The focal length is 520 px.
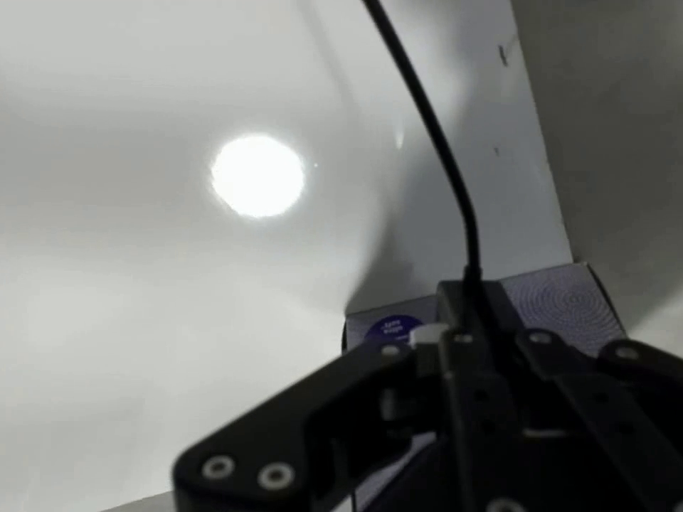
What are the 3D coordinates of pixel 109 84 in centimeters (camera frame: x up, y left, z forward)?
(5.2, 7.0, 16.5)

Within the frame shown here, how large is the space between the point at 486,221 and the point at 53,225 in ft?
0.54

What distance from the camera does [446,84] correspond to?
16.7 centimetres

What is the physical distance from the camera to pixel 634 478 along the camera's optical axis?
72 millimetres

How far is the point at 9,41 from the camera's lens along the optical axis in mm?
156

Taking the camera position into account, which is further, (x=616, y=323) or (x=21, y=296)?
(x=21, y=296)

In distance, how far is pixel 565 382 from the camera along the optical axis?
9.9cm

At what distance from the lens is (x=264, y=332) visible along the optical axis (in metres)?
0.26

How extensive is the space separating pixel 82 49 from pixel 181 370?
16.6 cm

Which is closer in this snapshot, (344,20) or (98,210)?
(344,20)

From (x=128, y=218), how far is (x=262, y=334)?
86mm

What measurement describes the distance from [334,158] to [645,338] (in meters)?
0.21

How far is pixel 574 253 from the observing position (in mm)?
229

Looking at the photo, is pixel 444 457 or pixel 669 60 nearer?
pixel 444 457

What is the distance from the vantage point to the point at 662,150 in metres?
0.19

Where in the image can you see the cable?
(432, 128)

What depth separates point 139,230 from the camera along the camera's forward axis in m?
0.21

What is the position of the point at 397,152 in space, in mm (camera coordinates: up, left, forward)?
(37, -20, 185)
